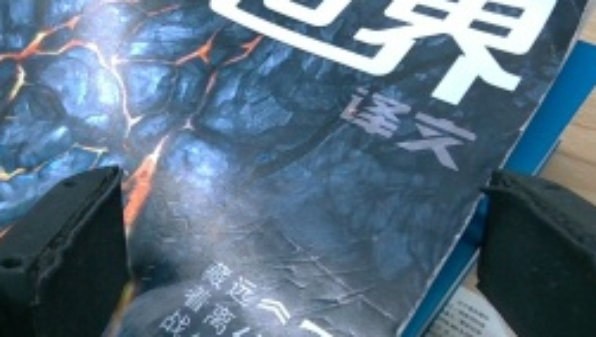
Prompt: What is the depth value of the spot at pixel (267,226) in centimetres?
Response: 10.3 cm

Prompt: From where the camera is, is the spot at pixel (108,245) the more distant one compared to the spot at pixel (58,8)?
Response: no

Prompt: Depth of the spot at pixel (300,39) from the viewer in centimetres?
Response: 13.5 cm

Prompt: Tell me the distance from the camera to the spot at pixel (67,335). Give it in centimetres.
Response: 6.5 cm

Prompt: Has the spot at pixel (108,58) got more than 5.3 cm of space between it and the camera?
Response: yes

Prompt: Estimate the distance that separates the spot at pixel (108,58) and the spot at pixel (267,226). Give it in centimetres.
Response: 6.7 cm

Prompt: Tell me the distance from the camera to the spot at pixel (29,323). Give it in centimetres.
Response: 5.8 cm

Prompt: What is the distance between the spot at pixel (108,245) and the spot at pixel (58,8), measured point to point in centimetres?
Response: 9.0 cm

